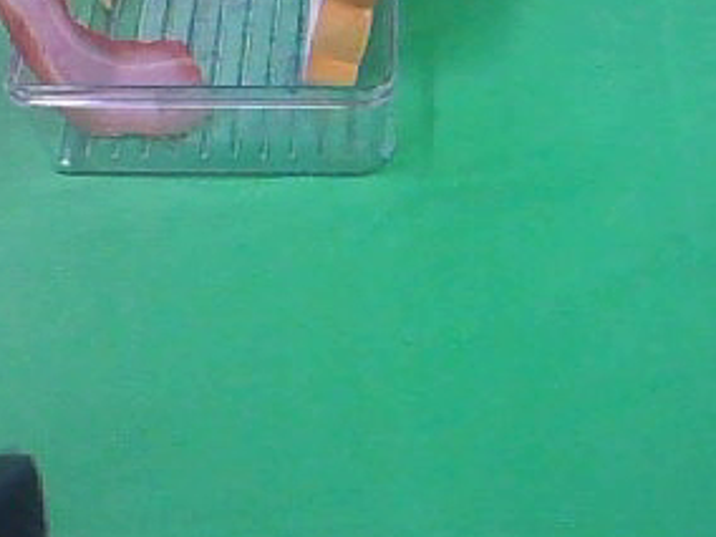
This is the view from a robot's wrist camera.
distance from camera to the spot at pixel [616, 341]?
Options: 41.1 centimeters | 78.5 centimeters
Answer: 41.1 centimeters
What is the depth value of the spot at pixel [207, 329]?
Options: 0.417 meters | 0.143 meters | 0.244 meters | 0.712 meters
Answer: 0.417 meters
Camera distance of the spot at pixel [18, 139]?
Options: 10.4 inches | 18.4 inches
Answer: 18.4 inches
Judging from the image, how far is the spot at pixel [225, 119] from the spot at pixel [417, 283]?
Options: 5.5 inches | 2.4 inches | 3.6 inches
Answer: 3.6 inches
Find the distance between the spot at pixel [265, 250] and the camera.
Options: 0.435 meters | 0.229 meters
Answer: 0.435 meters
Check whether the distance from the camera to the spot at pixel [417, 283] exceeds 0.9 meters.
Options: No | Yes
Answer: No
